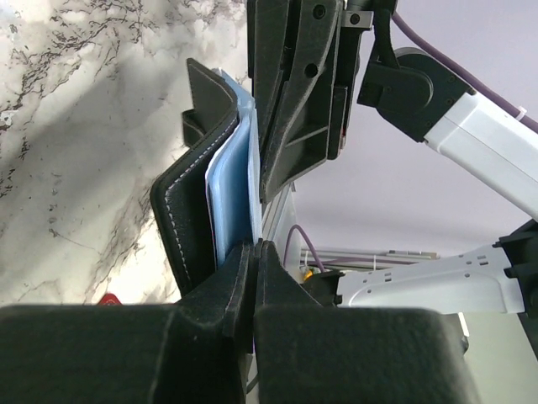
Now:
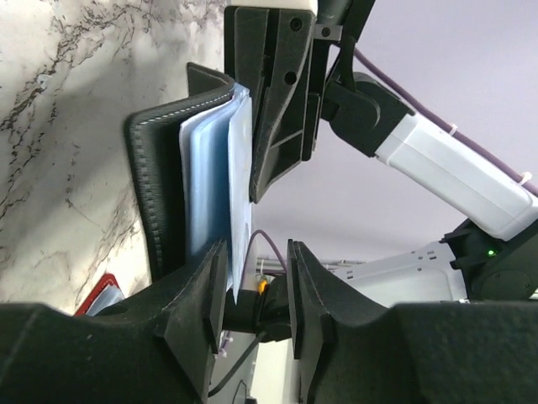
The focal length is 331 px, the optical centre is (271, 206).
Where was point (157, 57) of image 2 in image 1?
[153, 66]
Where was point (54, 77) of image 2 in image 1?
[21, 111]
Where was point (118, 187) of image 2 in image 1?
[114, 206]
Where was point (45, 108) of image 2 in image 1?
[14, 145]
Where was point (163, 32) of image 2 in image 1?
[158, 38]
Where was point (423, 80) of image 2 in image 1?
[473, 48]
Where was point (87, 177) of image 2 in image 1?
[73, 203]
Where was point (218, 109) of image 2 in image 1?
moved
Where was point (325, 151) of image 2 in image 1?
[364, 136]
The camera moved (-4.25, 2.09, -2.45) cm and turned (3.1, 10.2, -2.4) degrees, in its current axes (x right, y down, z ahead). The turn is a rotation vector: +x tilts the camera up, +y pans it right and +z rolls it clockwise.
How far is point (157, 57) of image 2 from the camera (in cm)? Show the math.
Same point in image 1: (153, 66)
Lens distortion: small
Without the rotation = (153, 66) rotated by (-3.1, -10.2, 2.4) degrees = (91, 70)
Shift in x = 91 - 157 = -66 px
Pixels from centre = 91 - 271 = -180 px
Depth = (focal length · move right - pixels from centre · move ahead) / shift = (331 · (-4.25) - (-180) · (-2.45)) / (-66) = (-1406.75 - 441) / (-66) = -1847.75 / (-66) = 28.0 cm
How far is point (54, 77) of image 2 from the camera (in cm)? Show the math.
Same point in image 1: (21, 111)
Lens distortion: small
Without the rotation = (21, 111) rotated by (-3.1, -10.2, 2.4) degrees = (-77, 102)
Shift in x = -77 - 54 = -131 px
Pixels from centre = -77 - 271 = -348 px
Depth = (focal length · move right - pixels from centre · move ahead) / shift = (331 · (-4.25) - (-348) · (-2.45)) / (-131) = (-1406.75 - 852.6) / (-131) = -2259.35 / (-131) = 17.2 cm
